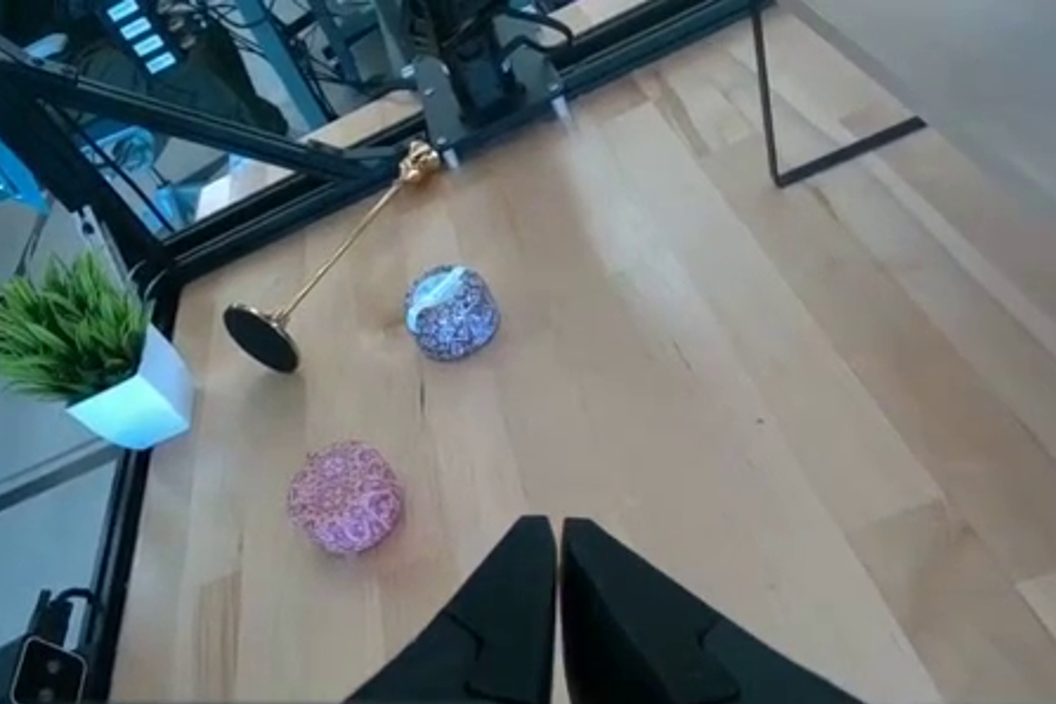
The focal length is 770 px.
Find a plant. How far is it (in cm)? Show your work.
Location: (64, 327)
Edge pixels: (26, 392), (106, 275)
Apparent size = √((106 - 26)² + (392 - 275)²) = 142 px
True size ≈ 9.8 cm
Depth = focal length × true size / apparent size = 770 × 9.8 / 142 = 53.1 cm
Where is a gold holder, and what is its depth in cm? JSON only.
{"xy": [253, 327], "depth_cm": 56.4}
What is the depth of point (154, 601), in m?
0.496
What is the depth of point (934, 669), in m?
0.304
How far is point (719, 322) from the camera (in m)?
0.459
